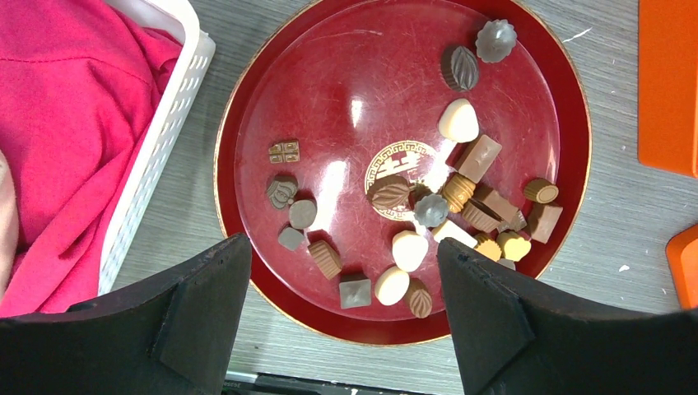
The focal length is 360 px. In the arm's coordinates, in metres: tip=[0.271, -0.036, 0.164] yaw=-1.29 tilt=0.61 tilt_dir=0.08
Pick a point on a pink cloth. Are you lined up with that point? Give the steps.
Pink cloth: pixel (86, 65)
Spot straight below the gripper: (320, 172)
Offset right in the picture: about -0.129 m
Offset up in the picture: about 0.077 m
Picture right, in the arm's axes = (cos(yaw), sin(yaw)) = (cos(-1.29), sin(-1.29)) = (0.277, -0.961)
Picture up, in the arm's axes = (-sin(yaw), cos(yaw)) = (0.961, 0.277)
Move = offset right * picture right + offset up * picture up = -0.129 * (0.277, -0.961) + 0.077 * (0.961, 0.277) = (0.038, 0.145) m
Target = tip + move = (0.271, -0.036) + (0.038, 0.145) = (0.309, 0.109) m
Length of the move = sqrt(0.038^2 + 0.145^2) = 0.150 m
Lined up (within 0.02 m)? 0.150 >= 0.02, so no
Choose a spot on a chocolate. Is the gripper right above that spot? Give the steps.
Chocolate: pixel (476, 160)
Spot straight below the gripper: (320, 172)
Offset right in the picture: about 0.124 m
Offset up in the picture: about 0.010 m
Picture right, in the arm's axes = (cos(yaw), sin(yaw)) = (cos(-1.29), sin(-1.29)) = (0.277, -0.961)
Picture up, in the arm's axes = (-sin(yaw), cos(yaw)) = (0.961, 0.277)
Move = offset right * picture right + offset up * picture up = 0.124 * (0.277, -0.961) + 0.010 * (0.961, 0.277) = (0.044, -0.116) m
Target = tip + move = (0.271, -0.036) + (0.044, -0.116) = (0.315, -0.152) m
Length of the move = sqrt(0.044^2 + (-0.116)^2) = 0.124 m
Lined up (within 0.02 m)? 0.124 >= 0.02, so no
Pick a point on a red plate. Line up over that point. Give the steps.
Red plate: pixel (342, 90)
Spot straight below the gripper: (320, 172)
Offset right in the picture: about 0.018 m
Offset up in the picture: about 0.065 m
Picture right, in the arm's axes = (cos(yaw), sin(yaw)) = (cos(-1.29), sin(-1.29)) = (0.277, -0.961)
Picture up, in the arm's axes = (-sin(yaw), cos(yaw)) = (0.961, 0.277)
Move = offset right * picture right + offset up * picture up = 0.018 * (0.277, -0.961) + 0.065 * (0.961, 0.277) = (0.067, 0.001) m
Target = tip + move = (0.271, -0.036) + (0.067, 0.001) = (0.338, -0.035) m
Length of the move = sqrt(0.067^2 + 0.001^2) = 0.067 m
Lined up before the move (within 0.02 m)? 0.067 >= 0.02, so no
